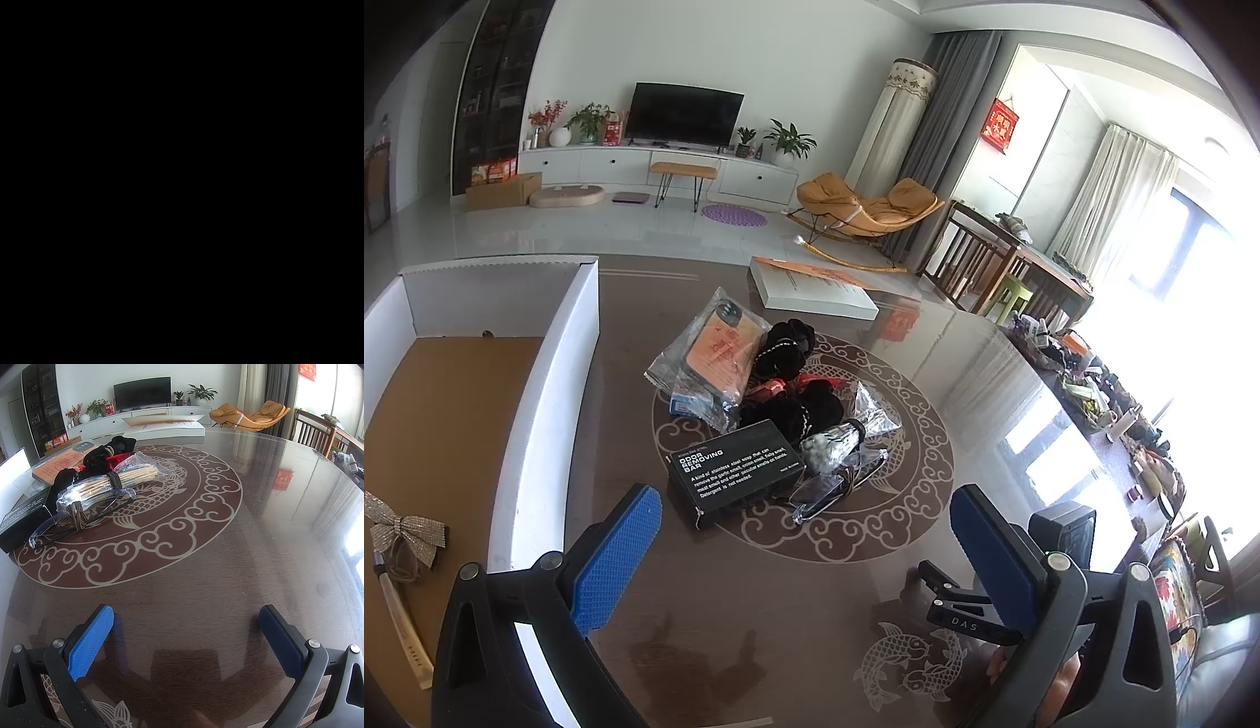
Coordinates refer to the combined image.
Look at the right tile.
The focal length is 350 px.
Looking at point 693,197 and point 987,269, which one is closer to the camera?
point 987,269

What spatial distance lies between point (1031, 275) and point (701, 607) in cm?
379.3

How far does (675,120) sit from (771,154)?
2.893ft

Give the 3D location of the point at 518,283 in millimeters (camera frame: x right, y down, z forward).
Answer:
(-311, -114, 269)

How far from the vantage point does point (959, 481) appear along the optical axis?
387 mm

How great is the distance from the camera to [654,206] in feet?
6.92

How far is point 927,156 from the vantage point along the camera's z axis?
217.7 cm

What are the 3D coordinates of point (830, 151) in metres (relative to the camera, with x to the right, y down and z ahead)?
(0.239, -2.083, 2.501)

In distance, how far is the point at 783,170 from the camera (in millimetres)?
2443

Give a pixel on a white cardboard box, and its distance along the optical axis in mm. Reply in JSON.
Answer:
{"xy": [549, 393], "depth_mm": 195}

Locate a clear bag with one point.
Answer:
[721, 350]

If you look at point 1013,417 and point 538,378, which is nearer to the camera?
point 538,378

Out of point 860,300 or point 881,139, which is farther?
point 881,139

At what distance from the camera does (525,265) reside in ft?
0.85

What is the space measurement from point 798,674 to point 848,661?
0.136ft

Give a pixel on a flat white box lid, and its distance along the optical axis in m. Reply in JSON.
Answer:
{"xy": [812, 287], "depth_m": 0.573}

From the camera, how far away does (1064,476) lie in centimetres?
47.2

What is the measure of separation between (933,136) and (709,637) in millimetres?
3095

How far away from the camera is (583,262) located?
0.29 metres

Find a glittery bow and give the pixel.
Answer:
(407, 532)

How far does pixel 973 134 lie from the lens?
181.6cm

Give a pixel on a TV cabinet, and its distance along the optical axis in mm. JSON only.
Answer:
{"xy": [614, 166], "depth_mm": 1988}

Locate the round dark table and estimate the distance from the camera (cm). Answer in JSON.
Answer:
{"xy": [757, 588], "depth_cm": 23.5}
